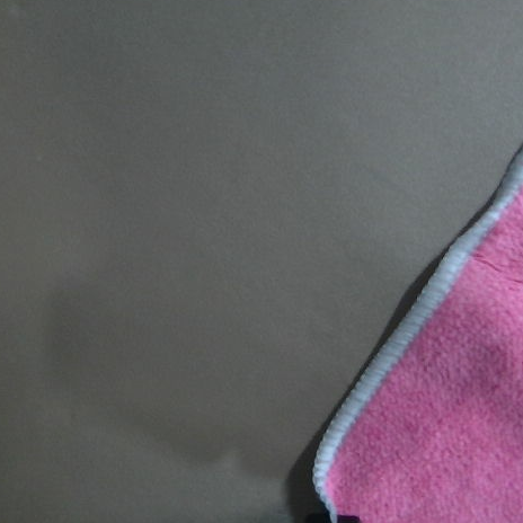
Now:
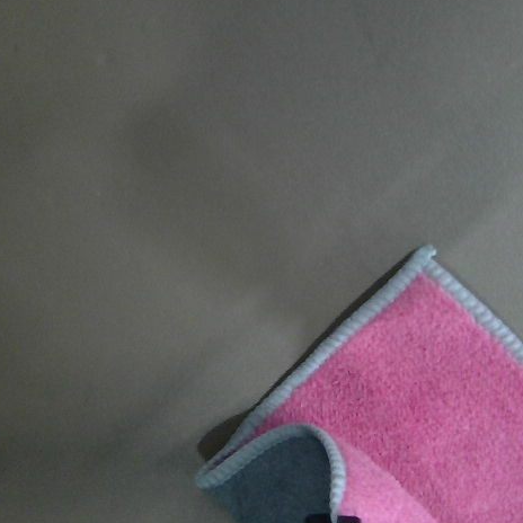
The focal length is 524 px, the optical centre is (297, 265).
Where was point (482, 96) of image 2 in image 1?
out of view
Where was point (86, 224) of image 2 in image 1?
[43, 194]
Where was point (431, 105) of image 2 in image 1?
out of view
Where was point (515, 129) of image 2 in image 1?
out of view
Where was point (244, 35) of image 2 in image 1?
out of view
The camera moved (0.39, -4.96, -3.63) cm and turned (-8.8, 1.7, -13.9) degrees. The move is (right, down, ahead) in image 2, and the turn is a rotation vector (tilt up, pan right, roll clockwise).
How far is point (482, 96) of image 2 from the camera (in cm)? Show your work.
Same point in image 1: out of view, so can't triangulate
Estimated depth ≈ 18.2 cm
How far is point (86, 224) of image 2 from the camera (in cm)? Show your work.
Same point in image 1: (43, 194)
Lens distortion: small
With the camera's turn undone = (43, 194) rotated by (8.8, -1.7, 13.9) degrees = (48, 43)
Disparity in y = 43 - 224 = -181 px
Pixels from centre = 43 - 265 = -222 px
Depth = (focal length * move down - pixels from centre * move ahead) / disparity = (524 * (-4.96) - (-222) * (-3.63)) / (-181) = (-2599.04 - 805.86) / (-181) = -3404.9 / (-181) = 18.8 cm
